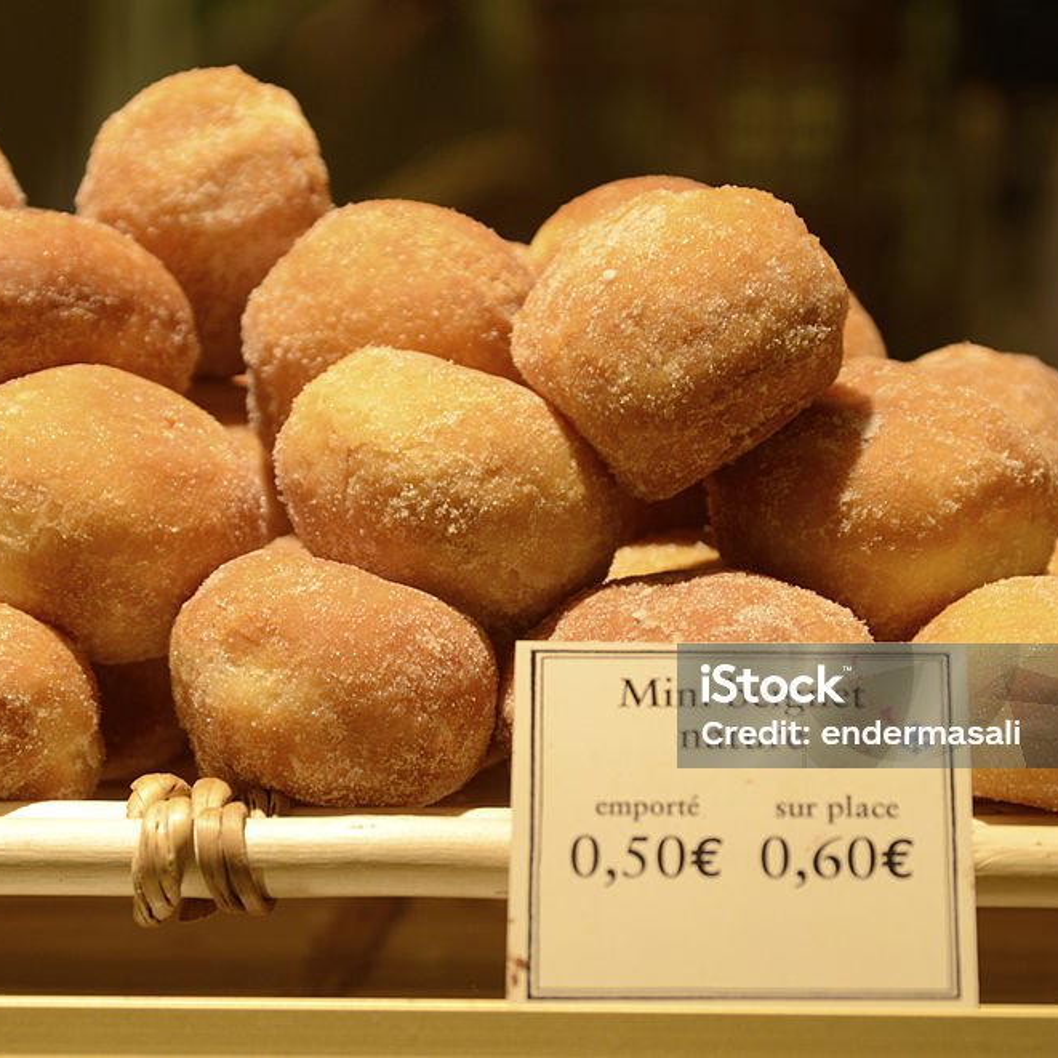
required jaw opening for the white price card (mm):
69
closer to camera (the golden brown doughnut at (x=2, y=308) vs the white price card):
white price card
